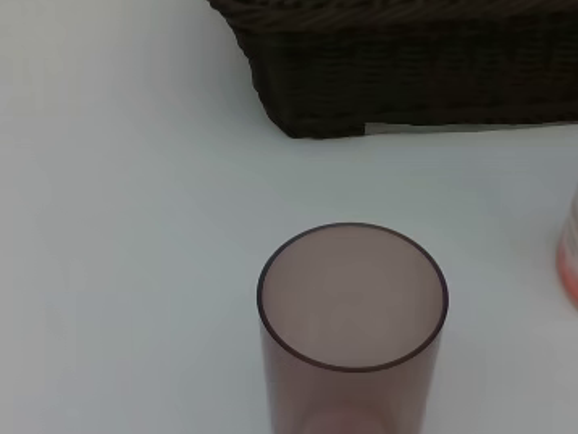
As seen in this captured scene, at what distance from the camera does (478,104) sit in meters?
0.54

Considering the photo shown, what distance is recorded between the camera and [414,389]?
357mm

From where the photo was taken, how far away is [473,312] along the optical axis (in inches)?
18.51

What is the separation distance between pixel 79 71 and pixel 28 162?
0.08 metres

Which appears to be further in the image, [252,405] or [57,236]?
[57,236]

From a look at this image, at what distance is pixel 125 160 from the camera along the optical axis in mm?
542

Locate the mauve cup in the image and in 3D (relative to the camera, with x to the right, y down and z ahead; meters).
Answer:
[354,347], at (0.027, 0.055, 0.410)

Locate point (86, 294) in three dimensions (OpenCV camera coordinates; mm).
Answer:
(-98, 38, 478)

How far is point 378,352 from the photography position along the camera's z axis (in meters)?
0.41

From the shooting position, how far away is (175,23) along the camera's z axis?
2.054 feet

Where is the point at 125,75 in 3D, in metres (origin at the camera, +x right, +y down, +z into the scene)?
(-0.097, -0.084, 0.591)

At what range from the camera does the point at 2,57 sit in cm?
60.1

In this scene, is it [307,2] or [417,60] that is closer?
[307,2]

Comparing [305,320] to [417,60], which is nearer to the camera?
[305,320]

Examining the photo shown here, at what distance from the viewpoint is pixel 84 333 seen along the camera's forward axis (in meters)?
0.46

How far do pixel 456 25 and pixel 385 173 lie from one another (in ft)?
0.30

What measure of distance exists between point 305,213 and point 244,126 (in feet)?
0.25

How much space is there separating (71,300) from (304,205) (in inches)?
5.08
